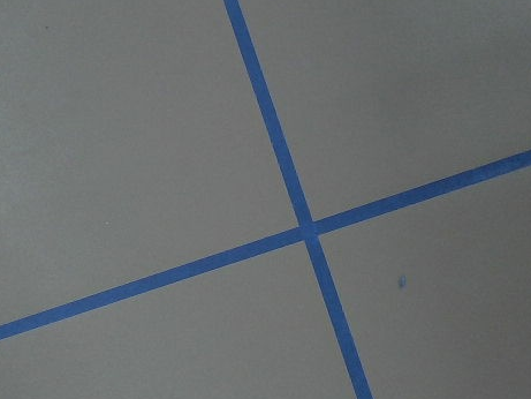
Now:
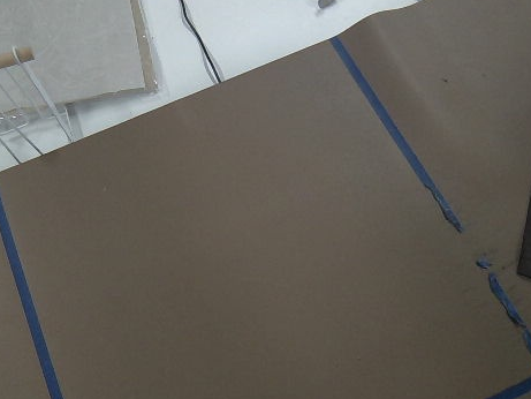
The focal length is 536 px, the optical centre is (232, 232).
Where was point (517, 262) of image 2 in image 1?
out of view
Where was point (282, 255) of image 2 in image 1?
out of view
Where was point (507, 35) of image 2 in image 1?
out of view
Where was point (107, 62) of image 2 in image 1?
out of view
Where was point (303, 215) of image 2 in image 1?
out of view
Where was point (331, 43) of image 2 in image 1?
out of view
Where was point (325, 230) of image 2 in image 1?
out of view
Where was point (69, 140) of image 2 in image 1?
out of view
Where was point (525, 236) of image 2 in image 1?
out of view
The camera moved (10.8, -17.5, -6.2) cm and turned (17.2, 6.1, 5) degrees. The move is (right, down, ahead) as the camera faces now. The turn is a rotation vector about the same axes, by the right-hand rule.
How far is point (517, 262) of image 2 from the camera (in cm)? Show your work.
Same point in image 1: out of view, so can't triangulate
Depth by eye ≈ 49.9 cm
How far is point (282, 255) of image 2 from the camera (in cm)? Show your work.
Same point in image 1: out of view, so can't triangulate
Depth by eye ≈ 51.1 cm
